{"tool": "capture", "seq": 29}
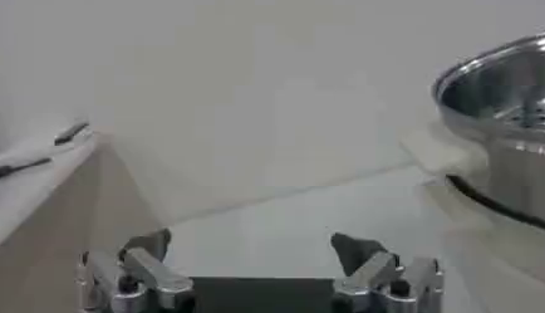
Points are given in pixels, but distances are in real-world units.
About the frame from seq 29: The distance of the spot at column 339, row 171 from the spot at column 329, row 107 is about 11.9 centimeters.
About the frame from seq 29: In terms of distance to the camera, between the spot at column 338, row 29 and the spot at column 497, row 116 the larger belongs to the spot at column 338, row 29.
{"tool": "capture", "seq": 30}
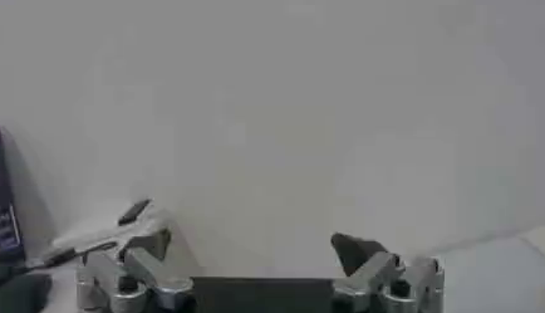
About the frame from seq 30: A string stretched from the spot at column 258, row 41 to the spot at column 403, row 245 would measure 41.2 centimeters.
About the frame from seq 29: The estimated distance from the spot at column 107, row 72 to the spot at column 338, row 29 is 40.2 centimeters.
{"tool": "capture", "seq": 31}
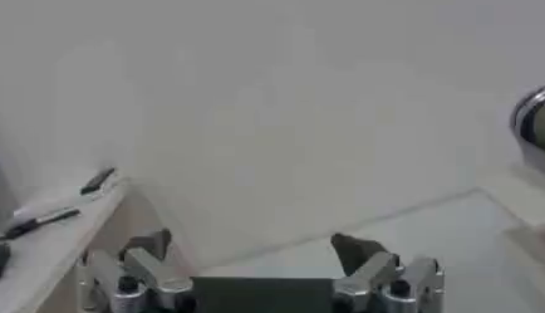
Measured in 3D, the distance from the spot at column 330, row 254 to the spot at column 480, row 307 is 23.0 centimeters.
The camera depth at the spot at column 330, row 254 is 67.1 centimeters.
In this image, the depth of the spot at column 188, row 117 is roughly 67.9 centimeters.
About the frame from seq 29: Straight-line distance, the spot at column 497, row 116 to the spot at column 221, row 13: 42.7 centimeters.
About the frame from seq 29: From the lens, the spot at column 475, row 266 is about 41.9 centimeters away.
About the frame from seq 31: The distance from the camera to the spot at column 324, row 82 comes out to 65.7 centimeters.
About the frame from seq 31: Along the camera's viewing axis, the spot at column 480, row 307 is 48.9 centimeters out.
